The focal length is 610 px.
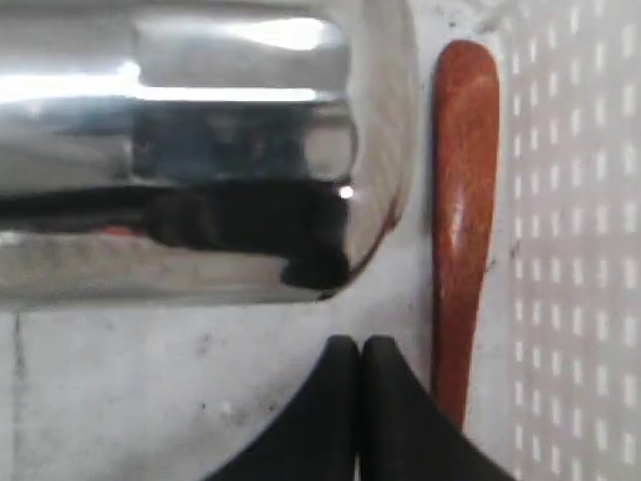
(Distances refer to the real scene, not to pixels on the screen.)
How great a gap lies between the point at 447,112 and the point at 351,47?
2.37 inches

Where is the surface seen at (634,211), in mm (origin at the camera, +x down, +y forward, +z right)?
(-5, 113, 58)

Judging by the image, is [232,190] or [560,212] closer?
[232,190]

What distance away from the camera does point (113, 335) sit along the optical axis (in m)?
0.138

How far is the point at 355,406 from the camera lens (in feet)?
0.299

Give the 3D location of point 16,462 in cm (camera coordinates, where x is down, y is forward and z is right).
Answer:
(4.7, 13.6, -6.5)

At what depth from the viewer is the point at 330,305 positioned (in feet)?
0.471

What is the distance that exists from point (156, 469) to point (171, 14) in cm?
10.2

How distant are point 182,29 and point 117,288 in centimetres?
3.7

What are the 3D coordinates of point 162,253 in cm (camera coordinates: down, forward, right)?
(0.2, 8.5, -2.2)

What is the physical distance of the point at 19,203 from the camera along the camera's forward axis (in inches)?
3.11

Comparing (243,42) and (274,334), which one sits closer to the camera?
(243,42)

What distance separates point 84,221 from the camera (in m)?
0.081

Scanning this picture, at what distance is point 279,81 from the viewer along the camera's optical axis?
0.080 metres

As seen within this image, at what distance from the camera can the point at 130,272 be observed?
8.7 centimetres

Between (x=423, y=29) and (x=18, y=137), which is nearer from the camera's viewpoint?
(x=18, y=137)

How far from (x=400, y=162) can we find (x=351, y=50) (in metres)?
0.017

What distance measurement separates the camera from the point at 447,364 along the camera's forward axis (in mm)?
141

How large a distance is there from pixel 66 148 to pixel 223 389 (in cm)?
7.9

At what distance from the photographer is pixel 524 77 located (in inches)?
5.55

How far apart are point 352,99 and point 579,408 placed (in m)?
0.090
